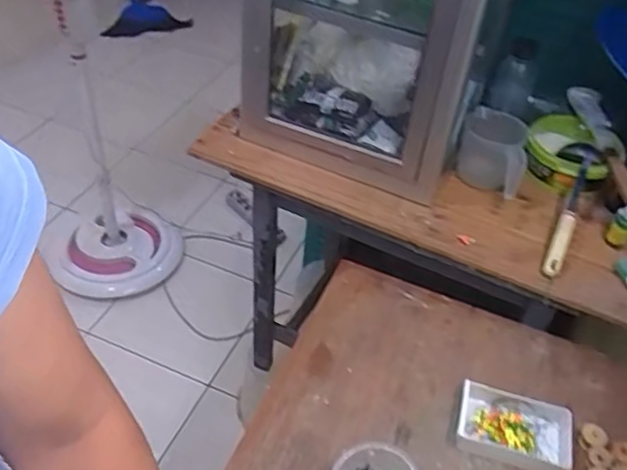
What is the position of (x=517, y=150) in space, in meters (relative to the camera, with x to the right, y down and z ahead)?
(0.313, -0.130, 0.928)

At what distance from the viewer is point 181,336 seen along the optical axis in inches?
68.34

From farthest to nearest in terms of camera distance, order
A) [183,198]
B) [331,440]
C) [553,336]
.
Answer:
[183,198]
[553,336]
[331,440]

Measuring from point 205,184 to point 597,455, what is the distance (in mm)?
1682

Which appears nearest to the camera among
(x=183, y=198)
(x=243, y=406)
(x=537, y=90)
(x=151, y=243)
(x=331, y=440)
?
(x=331, y=440)

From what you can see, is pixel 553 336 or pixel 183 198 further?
pixel 183 198

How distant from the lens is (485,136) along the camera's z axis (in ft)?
3.114

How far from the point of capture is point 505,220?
3.175 feet

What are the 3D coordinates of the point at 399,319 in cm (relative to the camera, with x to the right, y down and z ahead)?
(13.1, 12.9, 91.1)

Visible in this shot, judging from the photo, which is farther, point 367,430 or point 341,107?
point 341,107

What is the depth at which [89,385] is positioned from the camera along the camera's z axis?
17.04 inches

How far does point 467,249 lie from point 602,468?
1.132 feet

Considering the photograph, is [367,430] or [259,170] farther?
[259,170]

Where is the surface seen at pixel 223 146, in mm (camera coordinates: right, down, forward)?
(-156, -154, 1054)

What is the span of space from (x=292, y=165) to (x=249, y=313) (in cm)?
85.3

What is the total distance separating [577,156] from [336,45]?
0.444m

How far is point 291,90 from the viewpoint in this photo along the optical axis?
39.88 inches

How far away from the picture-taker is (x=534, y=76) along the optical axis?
1081mm

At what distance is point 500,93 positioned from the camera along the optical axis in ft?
3.815

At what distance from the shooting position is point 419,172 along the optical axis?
977mm

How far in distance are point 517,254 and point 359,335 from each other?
0.872 feet

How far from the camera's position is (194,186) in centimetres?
220.4

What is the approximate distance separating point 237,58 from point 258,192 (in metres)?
1.909
